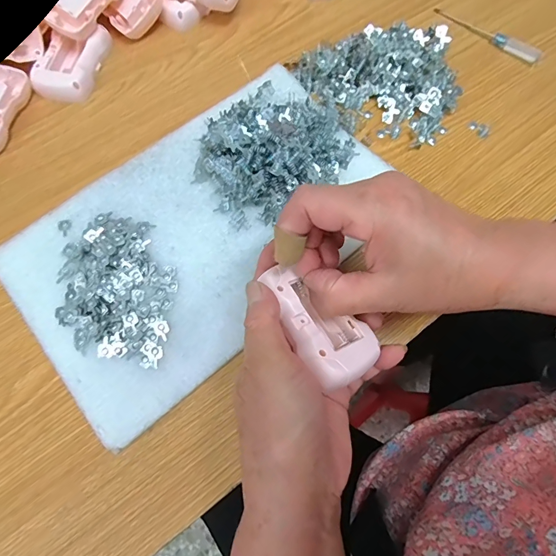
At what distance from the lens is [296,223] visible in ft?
0.679

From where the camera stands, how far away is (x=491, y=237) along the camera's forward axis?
0.198 metres

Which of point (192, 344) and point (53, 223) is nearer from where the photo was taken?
point (192, 344)

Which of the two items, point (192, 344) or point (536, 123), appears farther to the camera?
point (536, 123)

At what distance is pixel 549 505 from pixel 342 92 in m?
0.352

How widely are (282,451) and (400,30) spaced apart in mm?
409

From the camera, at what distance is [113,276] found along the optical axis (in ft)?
0.942

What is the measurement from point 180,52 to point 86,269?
9.59 inches

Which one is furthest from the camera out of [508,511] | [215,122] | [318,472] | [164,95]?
[164,95]

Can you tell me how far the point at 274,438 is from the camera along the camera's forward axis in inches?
7.20

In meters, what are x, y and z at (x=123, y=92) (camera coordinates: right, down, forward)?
(-0.150, -0.180, 0.364)

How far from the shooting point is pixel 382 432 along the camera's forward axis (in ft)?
3.187

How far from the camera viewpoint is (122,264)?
0.290 meters

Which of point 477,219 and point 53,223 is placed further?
point 53,223

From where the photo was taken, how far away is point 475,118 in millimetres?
366

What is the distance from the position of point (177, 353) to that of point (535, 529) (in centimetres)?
24.1

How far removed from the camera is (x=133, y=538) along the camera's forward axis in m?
0.246

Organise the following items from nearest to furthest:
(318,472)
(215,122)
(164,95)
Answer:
1. (318,472)
2. (215,122)
3. (164,95)

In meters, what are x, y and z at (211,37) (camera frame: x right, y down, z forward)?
(-0.068, -0.248, 0.387)

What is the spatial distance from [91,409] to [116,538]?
0.084 meters

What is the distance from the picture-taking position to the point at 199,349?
0.275m

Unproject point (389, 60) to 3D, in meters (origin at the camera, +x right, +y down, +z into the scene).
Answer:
(0.105, -0.205, 0.356)

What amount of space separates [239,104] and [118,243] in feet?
0.536
